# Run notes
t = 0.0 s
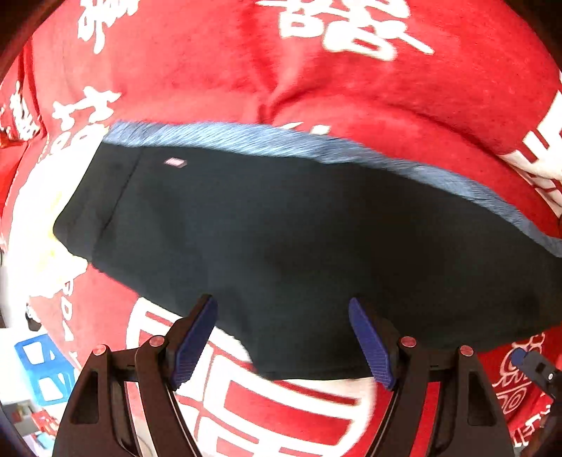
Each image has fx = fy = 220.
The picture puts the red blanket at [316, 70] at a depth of 172 mm.
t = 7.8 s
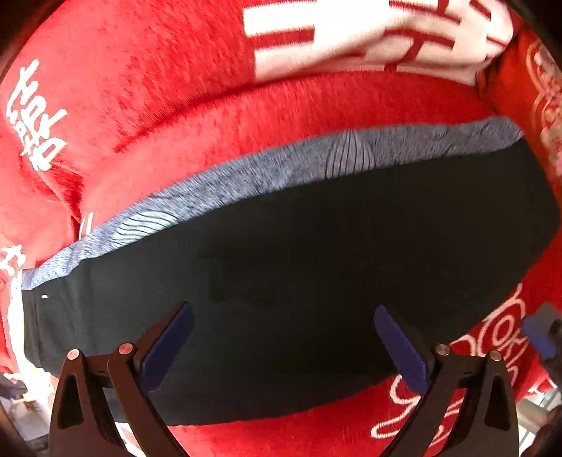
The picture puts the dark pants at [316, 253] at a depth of 134 mm.
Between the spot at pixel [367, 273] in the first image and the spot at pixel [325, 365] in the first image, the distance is 85 mm.
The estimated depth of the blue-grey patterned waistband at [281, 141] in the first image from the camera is 187 mm.
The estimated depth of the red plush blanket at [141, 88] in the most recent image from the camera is 121 mm.
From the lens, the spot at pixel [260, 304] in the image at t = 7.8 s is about 132 mm away.
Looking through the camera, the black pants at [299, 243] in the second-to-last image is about 176 mm away.
